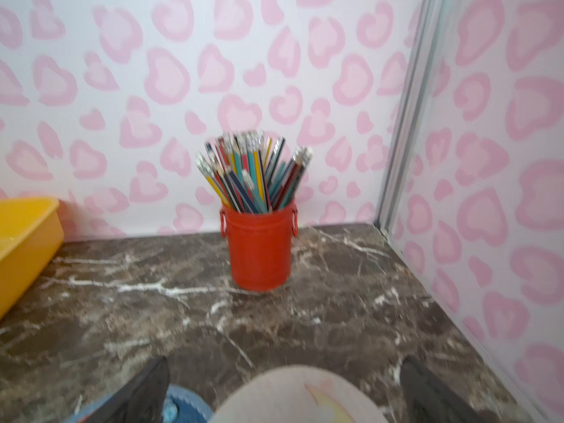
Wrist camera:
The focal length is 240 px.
L/R offset to the pale coaster at (297, 395) (centimetres; count left as positive) = -1.4
EE-frame vertical error the pale coaster at (297, 395) (centimetres; count up as positive) = -15.9
estimated depth of the pale coaster at (297, 395) (centimetres) = 22.6
